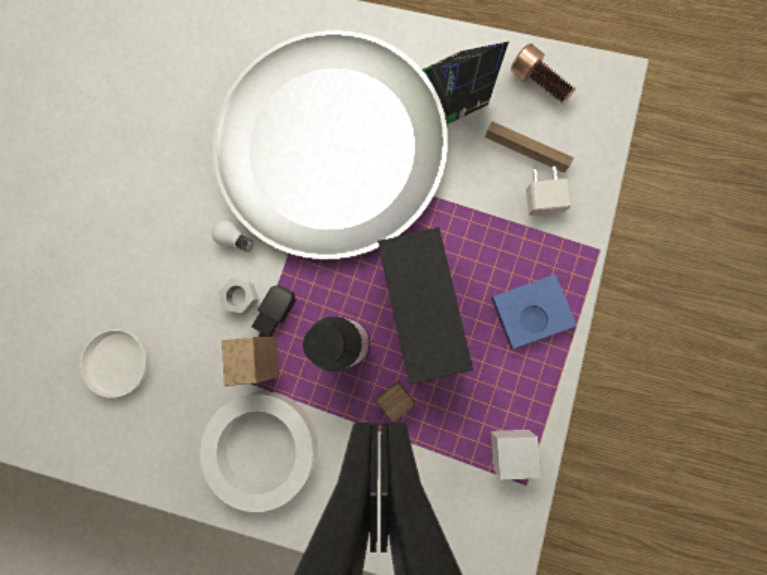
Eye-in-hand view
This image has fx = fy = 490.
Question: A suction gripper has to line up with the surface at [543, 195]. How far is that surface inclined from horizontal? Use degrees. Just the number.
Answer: 2

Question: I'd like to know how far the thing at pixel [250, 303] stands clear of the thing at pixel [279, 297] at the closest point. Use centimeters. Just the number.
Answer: 0.8

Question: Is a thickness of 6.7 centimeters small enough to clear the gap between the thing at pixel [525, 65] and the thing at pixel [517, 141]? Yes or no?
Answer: no

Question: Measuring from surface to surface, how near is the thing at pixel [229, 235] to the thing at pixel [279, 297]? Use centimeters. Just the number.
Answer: 4.3

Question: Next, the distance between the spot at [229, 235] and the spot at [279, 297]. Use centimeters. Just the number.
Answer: 7.9

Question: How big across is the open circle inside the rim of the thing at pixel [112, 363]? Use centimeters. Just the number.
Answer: 6.5

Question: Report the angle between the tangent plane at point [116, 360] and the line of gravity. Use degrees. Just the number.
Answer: 90

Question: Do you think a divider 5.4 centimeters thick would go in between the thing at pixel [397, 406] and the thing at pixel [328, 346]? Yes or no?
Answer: no

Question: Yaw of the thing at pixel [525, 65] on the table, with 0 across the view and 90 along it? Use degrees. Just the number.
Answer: 43

